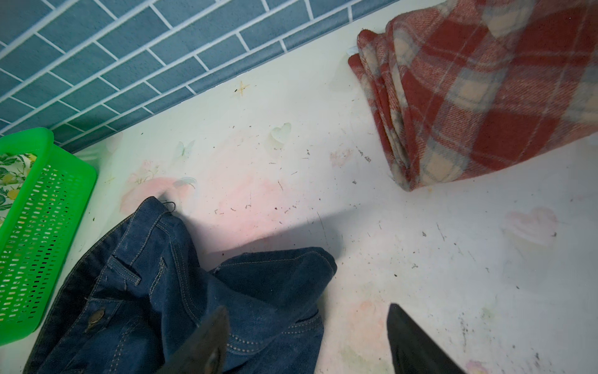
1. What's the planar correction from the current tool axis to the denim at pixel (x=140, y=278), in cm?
It's 22.2cm left and 13.7cm down in the gripper's frame.
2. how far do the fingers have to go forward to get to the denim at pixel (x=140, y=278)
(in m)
0.150m from the fingertips.
